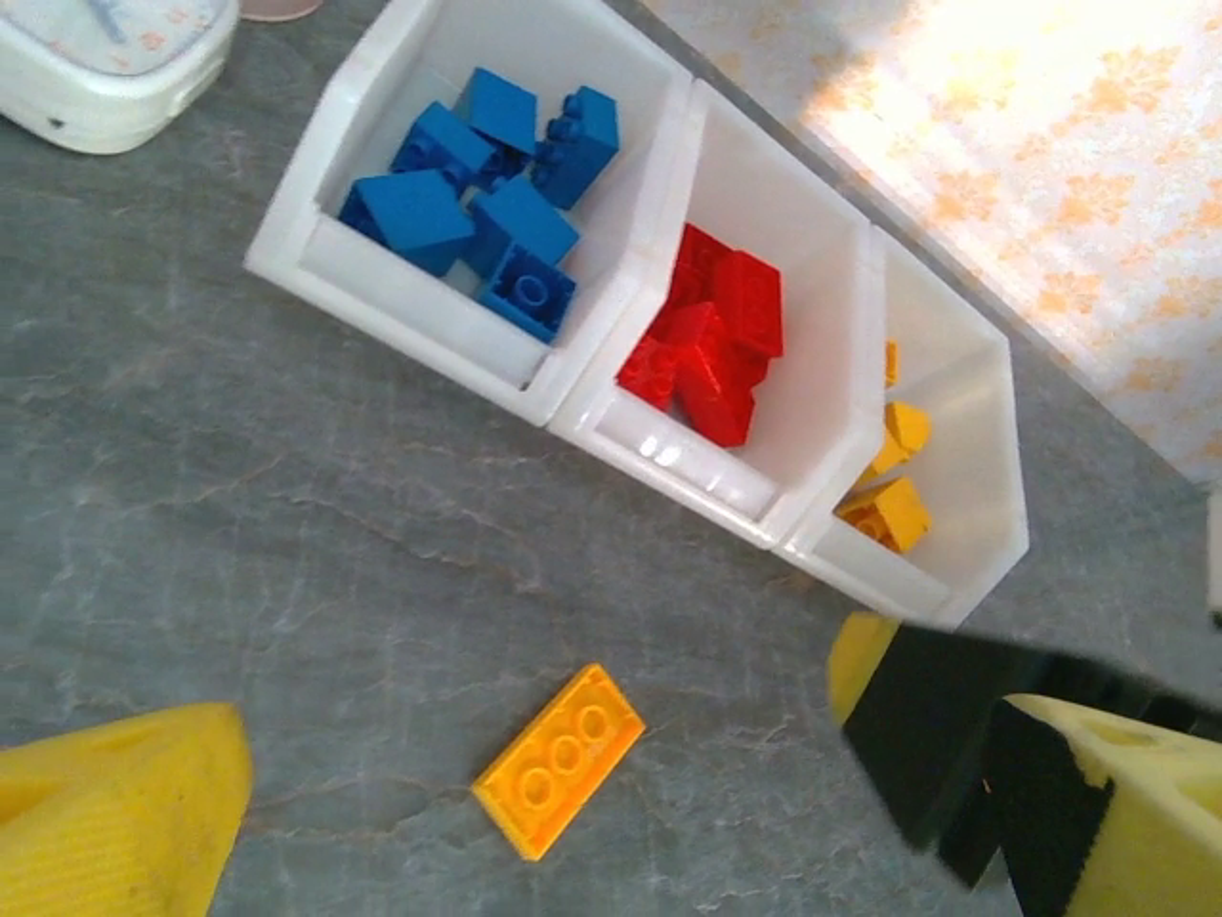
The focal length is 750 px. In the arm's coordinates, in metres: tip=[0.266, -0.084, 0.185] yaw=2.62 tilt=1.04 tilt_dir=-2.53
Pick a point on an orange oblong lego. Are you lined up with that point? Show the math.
Orange oblong lego: pixel (541, 782)
Spot straight below the gripper: (275, 785)
Offset right in the picture ≈ 0.085 m
Offset up in the picture ≈ 0.002 m
Picture right, in the arm's axes = (cos(yaw), sin(yaw)) = (cos(2.62), sin(2.62)) = (-0.867, 0.498)
Picture up, in the arm's axes = (-sin(yaw), cos(yaw)) = (-0.498, -0.867)
Move = offset right * picture right + offset up * picture up = 0.085 * (-0.867, 0.498) + 0.002 * (-0.498, -0.867) = (-0.075, 0.041) m
Target = tip + move = (0.266, -0.084) + (-0.075, 0.041) = (0.191, -0.043) m
Length of the move = sqrt((-0.075)^2 + 0.041^2) = 0.085 m
Lined up (within 0.02 m)? 0.085 >= 0.02, so no
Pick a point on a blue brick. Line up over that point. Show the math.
Blue brick: pixel (409, 211)
Spot straight below the gripper: (275, 785)
Offset right in the picture ≈ 0.006 m
Offset up in the picture ≈ 0.201 m
Picture right, in the arm's axes = (cos(yaw), sin(yaw)) = (cos(2.62), sin(2.62)) = (-0.867, 0.498)
Picture up, in the arm's axes = (-sin(yaw), cos(yaw)) = (-0.498, -0.867)
Move = offset right * picture right + offset up * picture up = 0.006 * (-0.867, 0.498) + 0.201 * (-0.498, -0.867) = (-0.105, -0.171) m
Target = tip + move = (0.266, -0.084) + (-0.105, -0.171) = (0.161, -0.255) m
Length of the move = sqrt((-0.105)^2 + (-0.171)^2) = 0.201 m
Lined up to begin with (within 0.02 m)? 0.201 >= 0.02, so no
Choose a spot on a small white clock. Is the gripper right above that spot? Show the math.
Small white clock: pixel (96, 71)
Spot straight below the gripper: (275, 785)
Offset right in the picture ≈ -0.098 m
Offset up in the picture ≈ 0.200 m
Picture right, in the arm's axes = (cos(yaw), sin(yaw)) = (cos(2.62), sin(2.62)) = (-0.867, 0.498)
Picture up, in the arm's axes = (-sin(yaw), cos(yaw)) = (-0.498, -0.867)
Move = offset right * picture right + offset up * picture up = -0.098 * (-0.867, 0.498) + 0.200 * (-0.498, -0.867) = (-0.015, -0.222) m
Target = tip + move = (0.266, -0.084) + (-0.015, -0.222) = (0.251, -0.306) m
Length of the move = sqrt((-0.015)^2 + (-0.222)^2) = 0.223 m
Lined up (within 0.02 m)? 0.223 >= 0.02, so no
